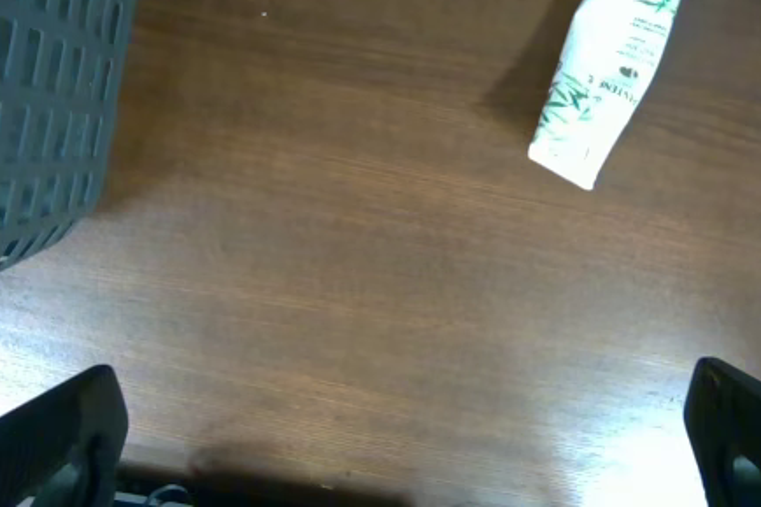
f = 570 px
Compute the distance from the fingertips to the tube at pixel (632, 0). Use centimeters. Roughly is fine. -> 36 centimetres
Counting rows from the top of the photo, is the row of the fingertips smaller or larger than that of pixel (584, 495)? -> smaller
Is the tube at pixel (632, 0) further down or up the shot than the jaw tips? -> up
